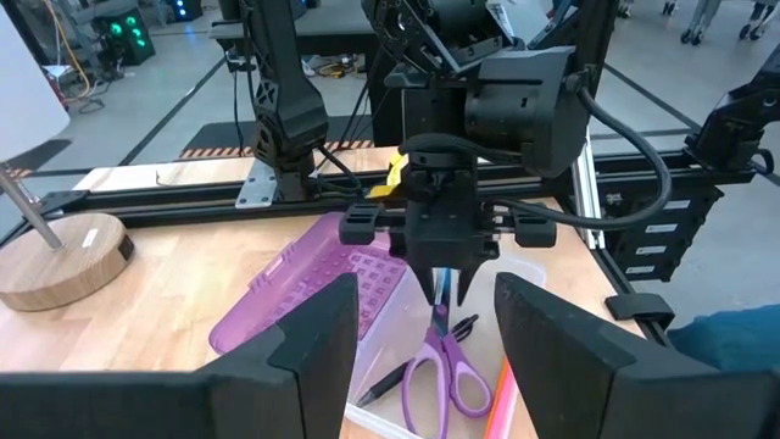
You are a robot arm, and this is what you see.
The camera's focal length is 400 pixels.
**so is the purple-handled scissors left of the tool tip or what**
Nope

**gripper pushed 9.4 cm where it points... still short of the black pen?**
Yep

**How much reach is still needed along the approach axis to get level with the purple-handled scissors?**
18.7 cm

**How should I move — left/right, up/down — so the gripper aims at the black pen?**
Right by 5.4 cm, then down by 16.8 cm

